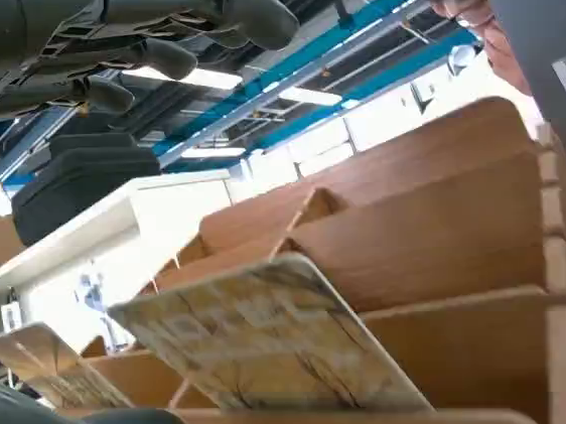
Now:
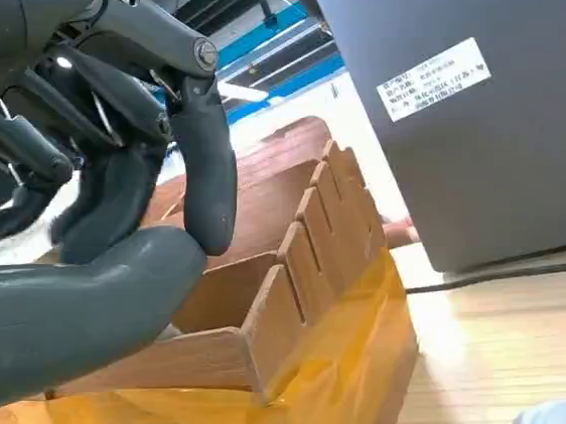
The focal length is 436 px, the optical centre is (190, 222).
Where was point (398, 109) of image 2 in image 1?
out of view
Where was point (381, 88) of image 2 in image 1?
[559, 64]
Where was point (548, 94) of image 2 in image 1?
out of view
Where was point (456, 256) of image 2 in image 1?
out of view
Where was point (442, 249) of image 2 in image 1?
out of view
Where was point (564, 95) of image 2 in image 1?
out of view
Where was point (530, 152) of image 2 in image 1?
out of view
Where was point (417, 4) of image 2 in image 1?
out of view
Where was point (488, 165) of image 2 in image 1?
out of view
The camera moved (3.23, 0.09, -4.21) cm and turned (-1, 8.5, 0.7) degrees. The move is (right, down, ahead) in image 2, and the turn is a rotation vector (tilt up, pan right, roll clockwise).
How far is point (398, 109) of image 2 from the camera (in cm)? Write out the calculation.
Same point in image 1: out of view, so can't triangulate
Estimated depth ≈ 31.6 cm
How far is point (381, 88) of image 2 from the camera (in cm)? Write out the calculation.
Same point in image 1: (559, 64)
Lens distortion: small
With the camera's turn undone = (559, 64) rotated by (1, -8.5, -0.7) degrees = (460, 68)
Parallax in x = 460 − 381 = 79 px
Pixels from centre = 460 − 190 = 270 px
Depth = (focal length × move right − pixels from centre × move ahead) ÷ parallax = (436 × 3.23 − 270 × (-4.21)) ÷ 79 = (1408.28 − (-1136.7)) ÷ 79 = 2544.98 ÷ 79 = 32.2 cm
